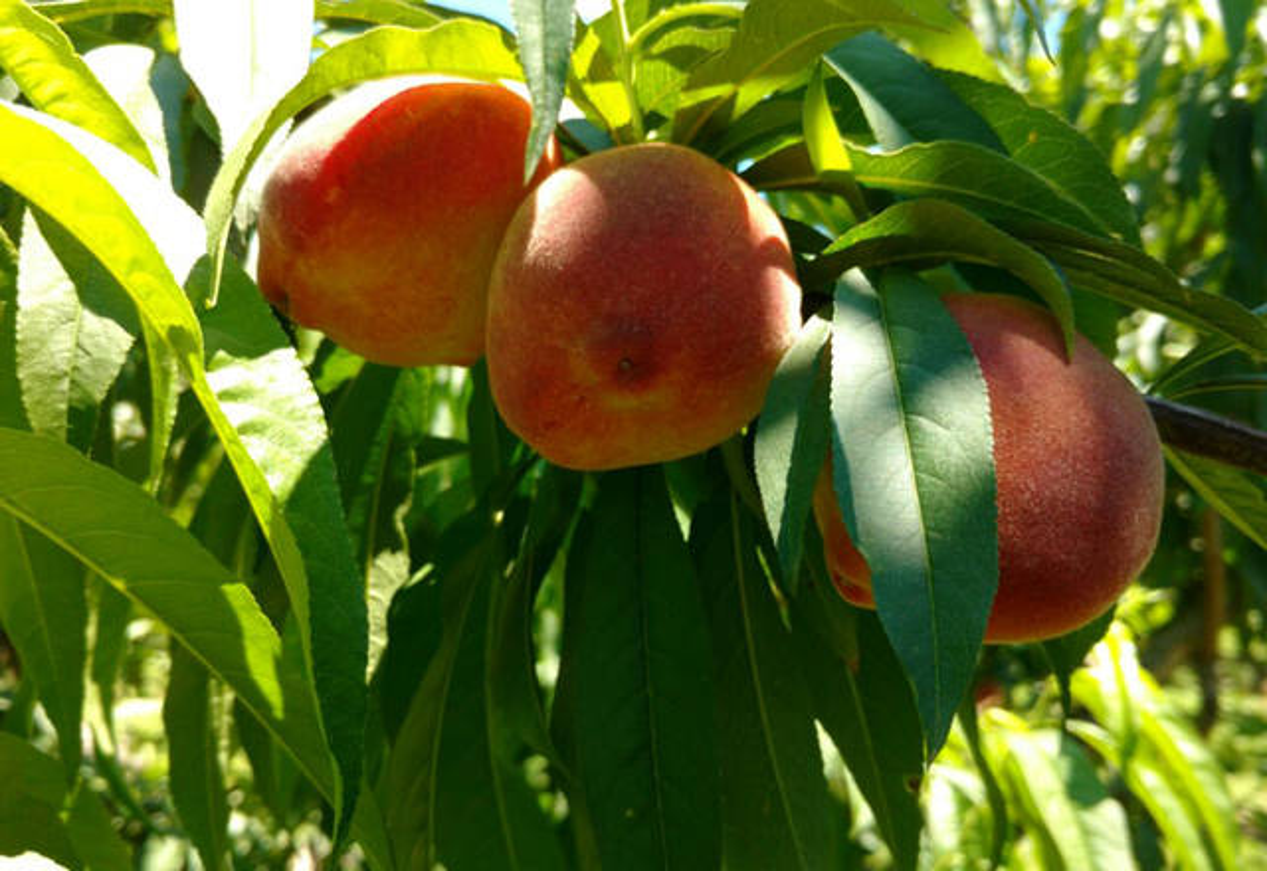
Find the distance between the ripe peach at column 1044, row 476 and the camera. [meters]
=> 0.470 meters
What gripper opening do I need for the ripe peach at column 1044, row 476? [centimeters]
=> 7.4 centimeters
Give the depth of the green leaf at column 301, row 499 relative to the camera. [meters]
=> 0.416 meters
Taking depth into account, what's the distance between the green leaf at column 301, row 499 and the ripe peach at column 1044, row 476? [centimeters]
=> 16.8 centimeters
